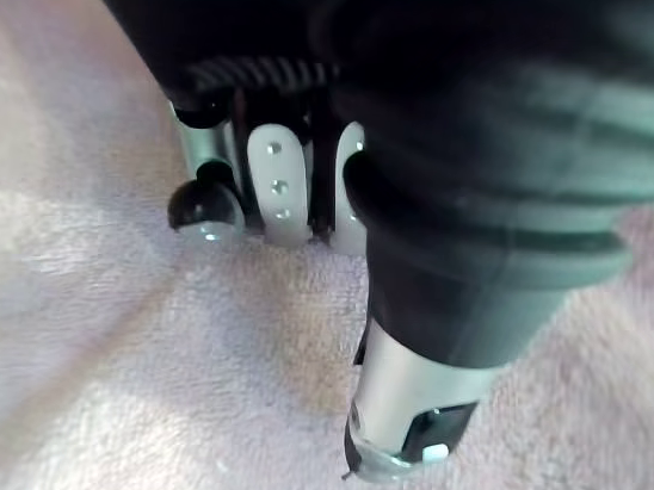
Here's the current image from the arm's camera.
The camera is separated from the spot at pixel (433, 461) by 0.092 meters.
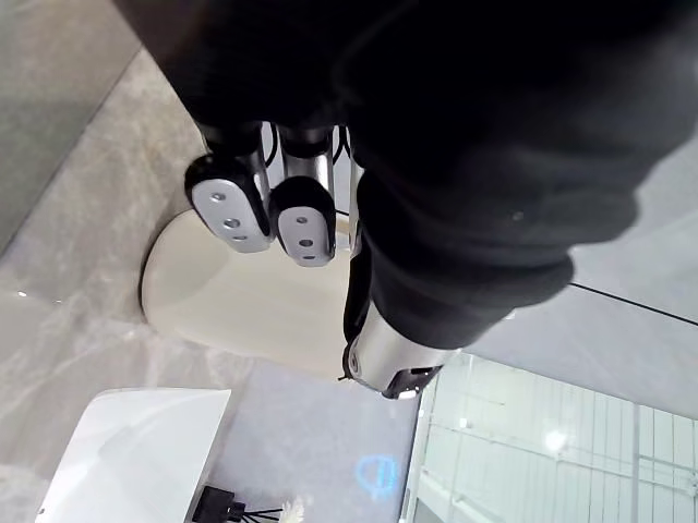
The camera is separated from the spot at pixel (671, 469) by 0.683 meters.
